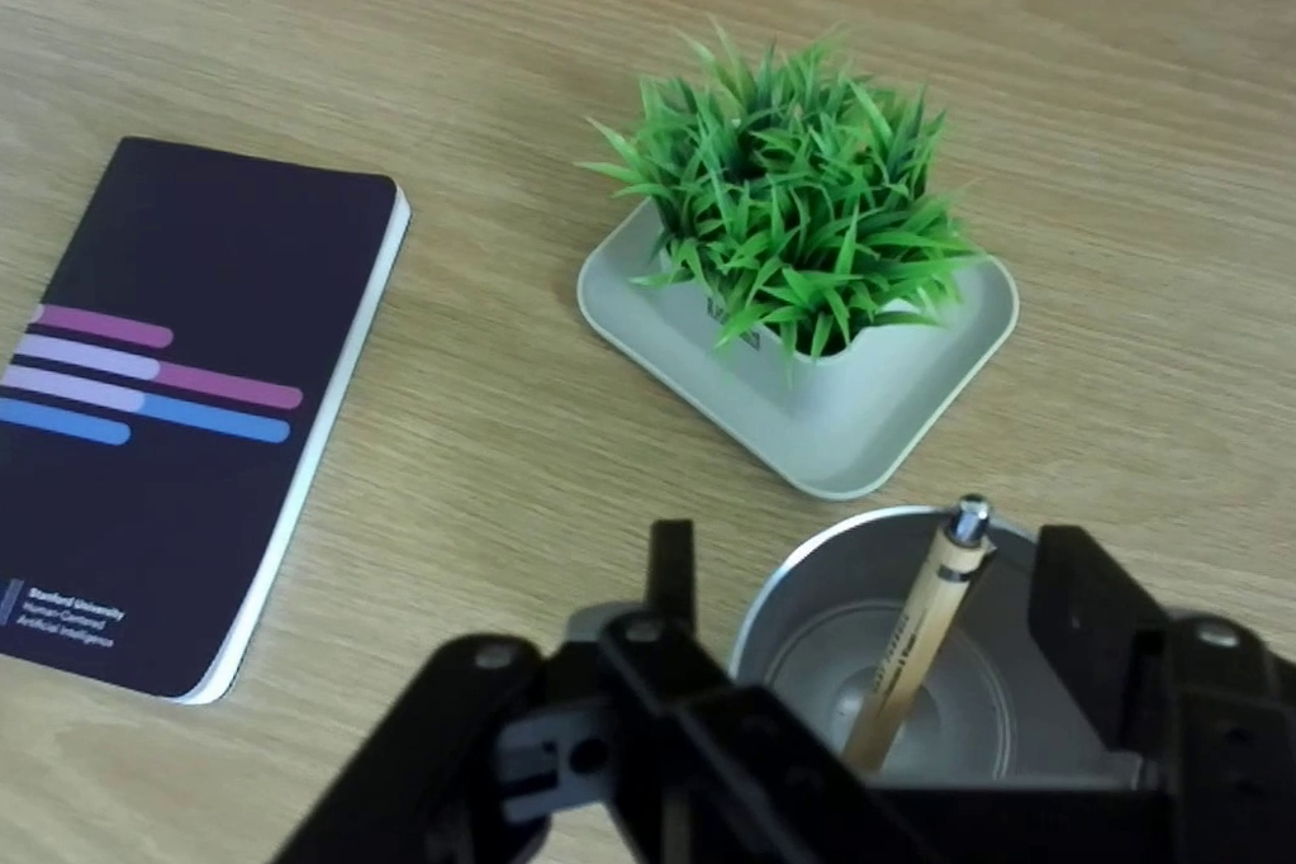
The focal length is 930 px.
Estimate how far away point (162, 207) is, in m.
0.367
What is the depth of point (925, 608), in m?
0.209
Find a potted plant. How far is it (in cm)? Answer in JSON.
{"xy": [807, 257], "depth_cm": 27.3}
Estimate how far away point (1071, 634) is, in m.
0.151
